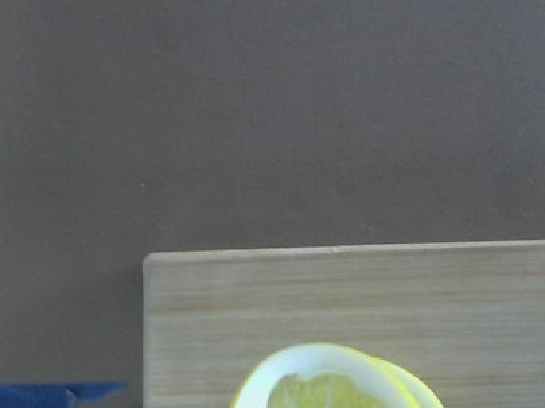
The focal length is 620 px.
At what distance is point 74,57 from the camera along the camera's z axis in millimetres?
236

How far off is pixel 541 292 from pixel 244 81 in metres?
0.13

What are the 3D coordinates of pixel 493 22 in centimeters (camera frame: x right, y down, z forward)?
(8.1, -6.7, 22.6)

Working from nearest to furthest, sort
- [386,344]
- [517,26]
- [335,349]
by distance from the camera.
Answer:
[335,349], [386,344], [517,26]

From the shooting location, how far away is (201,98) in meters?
0.23

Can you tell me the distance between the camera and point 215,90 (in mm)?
231

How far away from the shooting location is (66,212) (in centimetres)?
23.2

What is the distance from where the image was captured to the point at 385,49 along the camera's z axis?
22.8 cm

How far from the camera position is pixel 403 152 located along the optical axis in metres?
0.23

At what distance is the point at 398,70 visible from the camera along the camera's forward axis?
227 mm

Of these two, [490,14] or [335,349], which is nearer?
[335,349]

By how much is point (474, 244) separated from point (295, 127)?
0.07m

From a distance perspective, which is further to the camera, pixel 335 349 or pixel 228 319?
pixel 228 319

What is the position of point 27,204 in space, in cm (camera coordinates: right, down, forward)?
(-9.2, 0.0, 23.3)

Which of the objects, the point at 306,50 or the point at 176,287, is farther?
the point at 306,50

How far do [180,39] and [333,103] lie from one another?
6.3 cm

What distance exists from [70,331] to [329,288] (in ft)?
0.32

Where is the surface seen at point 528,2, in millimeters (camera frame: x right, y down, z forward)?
(94, -74, 226)

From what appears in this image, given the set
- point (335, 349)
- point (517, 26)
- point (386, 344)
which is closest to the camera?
point (335, 349)

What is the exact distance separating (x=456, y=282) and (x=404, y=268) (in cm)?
1.7

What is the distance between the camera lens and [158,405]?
206 millimetres

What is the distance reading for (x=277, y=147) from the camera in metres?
0.23

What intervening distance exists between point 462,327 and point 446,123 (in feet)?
0.24
